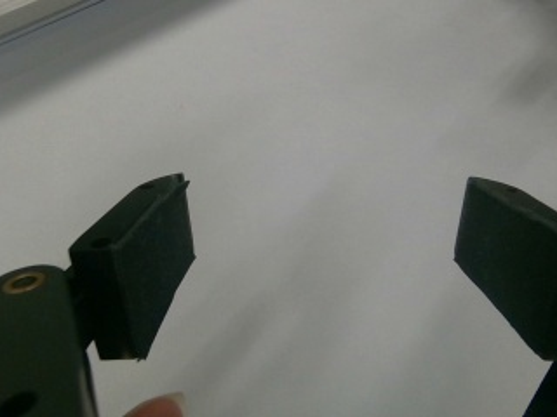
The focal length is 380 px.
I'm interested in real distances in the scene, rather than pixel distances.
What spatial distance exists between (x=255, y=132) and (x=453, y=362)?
0.464ft

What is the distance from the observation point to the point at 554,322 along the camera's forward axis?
7.2cm

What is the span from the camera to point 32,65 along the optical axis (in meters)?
0.21

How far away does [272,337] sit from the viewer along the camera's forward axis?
0.15m

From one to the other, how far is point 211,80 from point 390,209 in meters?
0.12

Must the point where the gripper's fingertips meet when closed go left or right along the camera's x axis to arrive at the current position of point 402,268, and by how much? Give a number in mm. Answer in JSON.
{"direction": "right", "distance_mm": 46}

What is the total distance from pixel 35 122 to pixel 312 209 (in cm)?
14.4

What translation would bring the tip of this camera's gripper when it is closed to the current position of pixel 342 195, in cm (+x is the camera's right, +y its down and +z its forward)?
(2.1, -0.2, 7.7)

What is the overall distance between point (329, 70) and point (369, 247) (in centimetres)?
11.4

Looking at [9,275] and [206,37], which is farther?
[206,37]

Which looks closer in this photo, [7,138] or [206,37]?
[7,138]

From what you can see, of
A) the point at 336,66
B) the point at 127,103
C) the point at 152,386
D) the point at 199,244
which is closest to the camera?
the point at 152,386

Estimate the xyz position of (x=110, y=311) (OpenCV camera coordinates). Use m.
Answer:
(-0.033, 0.021, 0.077)

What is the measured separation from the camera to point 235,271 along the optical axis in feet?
0.54

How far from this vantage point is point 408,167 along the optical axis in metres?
0.20

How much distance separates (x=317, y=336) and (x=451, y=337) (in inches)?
2.25

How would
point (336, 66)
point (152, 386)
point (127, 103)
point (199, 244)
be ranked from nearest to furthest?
point (152, 386) < point (199, 244) < point (127, 103) < point (336, 66)

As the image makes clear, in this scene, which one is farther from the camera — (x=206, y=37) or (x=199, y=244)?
(x=206, y=37)

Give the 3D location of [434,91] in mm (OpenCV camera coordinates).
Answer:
(94, -71, 222)

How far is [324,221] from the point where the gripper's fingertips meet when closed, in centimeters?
7.2

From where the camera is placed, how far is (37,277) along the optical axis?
0.07 m

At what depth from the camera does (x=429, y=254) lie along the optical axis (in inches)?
6.79

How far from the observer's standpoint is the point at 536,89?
0.23 m

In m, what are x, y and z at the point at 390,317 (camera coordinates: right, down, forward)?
(0.048, 0.046, 0.158)

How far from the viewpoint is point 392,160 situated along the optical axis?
0.20m

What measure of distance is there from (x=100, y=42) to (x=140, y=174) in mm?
96

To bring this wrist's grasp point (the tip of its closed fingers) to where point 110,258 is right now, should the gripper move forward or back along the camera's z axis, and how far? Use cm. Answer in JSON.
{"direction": "back", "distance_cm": 3.4}
